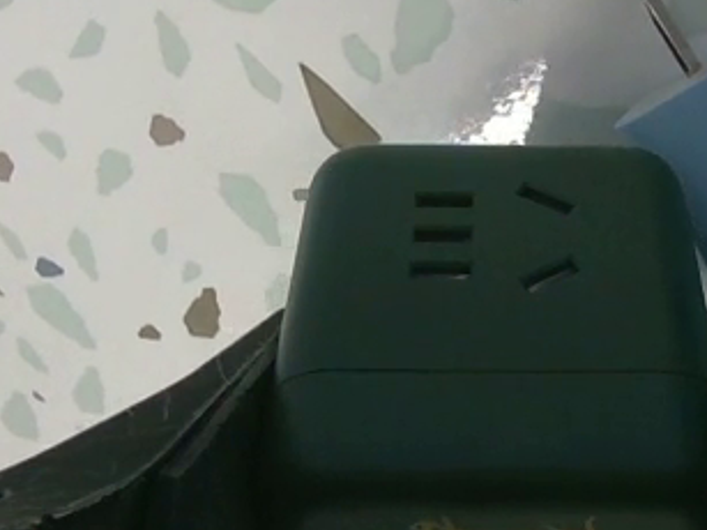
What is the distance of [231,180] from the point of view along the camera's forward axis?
22.9 centimetres

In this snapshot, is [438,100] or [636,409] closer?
[636,409]

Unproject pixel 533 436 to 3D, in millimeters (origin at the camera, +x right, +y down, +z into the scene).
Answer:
(20, 20, 102)

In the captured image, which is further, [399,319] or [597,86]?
[597,86]

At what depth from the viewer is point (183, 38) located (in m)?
0.217

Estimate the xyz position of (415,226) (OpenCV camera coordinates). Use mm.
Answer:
(9, -5, 126)

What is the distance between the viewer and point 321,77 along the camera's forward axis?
0.201 m

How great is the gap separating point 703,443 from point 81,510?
0.065m

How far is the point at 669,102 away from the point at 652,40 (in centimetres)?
2.6

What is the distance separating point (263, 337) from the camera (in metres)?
0.134

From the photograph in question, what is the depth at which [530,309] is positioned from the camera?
0.371ft

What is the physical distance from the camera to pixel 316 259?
0.411ft

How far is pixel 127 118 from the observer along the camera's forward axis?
23.9 cm

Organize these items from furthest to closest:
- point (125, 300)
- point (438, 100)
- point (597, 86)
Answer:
point (125, 300)
point (438, 100)
point (597, 86)

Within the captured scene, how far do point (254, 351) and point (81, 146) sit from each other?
0.473 feet

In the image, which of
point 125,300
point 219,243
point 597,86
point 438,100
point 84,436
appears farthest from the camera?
point 125,300

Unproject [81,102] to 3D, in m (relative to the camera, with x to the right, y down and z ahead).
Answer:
(-0.069, -0.042, 0.245)

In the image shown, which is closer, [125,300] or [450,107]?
[450,107]

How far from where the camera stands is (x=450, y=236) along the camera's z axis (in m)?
0.123

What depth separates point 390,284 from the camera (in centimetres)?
11.9

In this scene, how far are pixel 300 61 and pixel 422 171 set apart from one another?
0.260 ft

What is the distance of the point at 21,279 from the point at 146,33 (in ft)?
0.340

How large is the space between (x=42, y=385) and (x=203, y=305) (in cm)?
8.7
